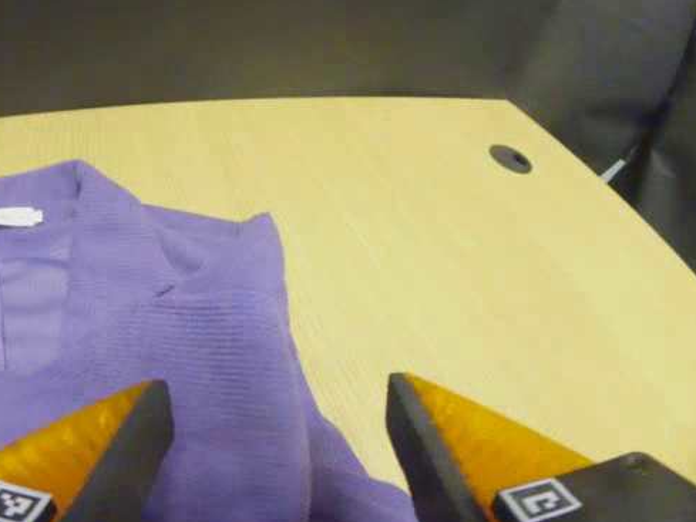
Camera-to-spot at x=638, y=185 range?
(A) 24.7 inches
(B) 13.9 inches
(A)
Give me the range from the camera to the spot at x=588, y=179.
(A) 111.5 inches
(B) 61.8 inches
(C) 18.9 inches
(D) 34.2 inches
(C)
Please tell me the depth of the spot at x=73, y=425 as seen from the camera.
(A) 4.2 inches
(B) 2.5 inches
(A)
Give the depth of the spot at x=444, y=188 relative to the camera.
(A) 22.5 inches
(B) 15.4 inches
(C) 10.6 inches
(B)
